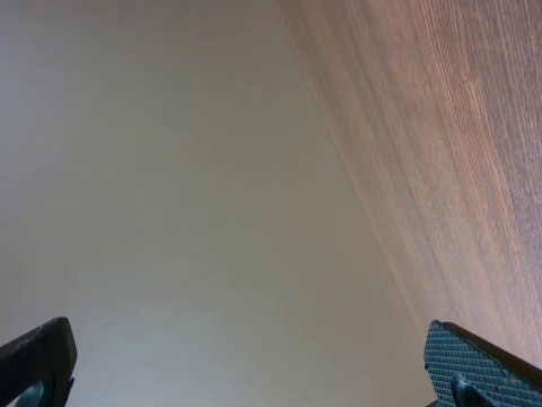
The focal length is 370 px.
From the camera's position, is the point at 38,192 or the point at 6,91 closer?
the point at 6,91

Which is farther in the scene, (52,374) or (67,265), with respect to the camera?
(67,265)

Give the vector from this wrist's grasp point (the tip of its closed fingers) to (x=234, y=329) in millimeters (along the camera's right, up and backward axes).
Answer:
(-66, -203, -595)

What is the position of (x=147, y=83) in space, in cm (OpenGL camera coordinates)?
(-18.2, 17.7, -53.1)

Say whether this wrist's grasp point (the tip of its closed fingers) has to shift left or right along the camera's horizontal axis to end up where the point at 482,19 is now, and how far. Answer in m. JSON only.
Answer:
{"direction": "right", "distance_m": 0.117}

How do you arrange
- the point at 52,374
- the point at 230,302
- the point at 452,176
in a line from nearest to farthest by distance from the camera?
1. the point at 52,374
2. the point at 452,176
3. the point at 230,302

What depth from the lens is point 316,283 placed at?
69.4 cm

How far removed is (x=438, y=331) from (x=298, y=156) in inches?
20.98

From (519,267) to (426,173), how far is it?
0.114 m

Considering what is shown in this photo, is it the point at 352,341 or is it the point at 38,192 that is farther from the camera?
the point at 352,341

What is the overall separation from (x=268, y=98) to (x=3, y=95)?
377mm

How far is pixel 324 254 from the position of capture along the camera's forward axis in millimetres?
680

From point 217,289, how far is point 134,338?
0.175m

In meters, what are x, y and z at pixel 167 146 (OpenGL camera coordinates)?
(-0.161, 0.089, -0.565)

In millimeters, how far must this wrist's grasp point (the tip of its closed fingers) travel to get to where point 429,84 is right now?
250

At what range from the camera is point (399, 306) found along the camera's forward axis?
75.2cm

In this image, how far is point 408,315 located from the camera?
764mm

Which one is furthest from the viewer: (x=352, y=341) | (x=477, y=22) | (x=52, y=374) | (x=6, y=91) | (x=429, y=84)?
(x=352, y=341)

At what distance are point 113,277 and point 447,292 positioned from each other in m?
0.513

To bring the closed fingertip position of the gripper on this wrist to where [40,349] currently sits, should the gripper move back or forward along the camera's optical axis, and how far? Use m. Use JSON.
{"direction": "back", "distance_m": 0.018}

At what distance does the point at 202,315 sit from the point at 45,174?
353mm

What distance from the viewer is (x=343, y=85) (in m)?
0.440

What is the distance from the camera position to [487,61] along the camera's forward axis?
21.1 cm

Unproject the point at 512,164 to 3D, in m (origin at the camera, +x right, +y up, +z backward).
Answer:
(0.154, 0.025, -0.237)

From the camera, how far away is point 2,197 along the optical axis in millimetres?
531

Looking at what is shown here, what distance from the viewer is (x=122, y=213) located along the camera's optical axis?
58.1 cm

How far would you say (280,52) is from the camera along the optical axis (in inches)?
21.92
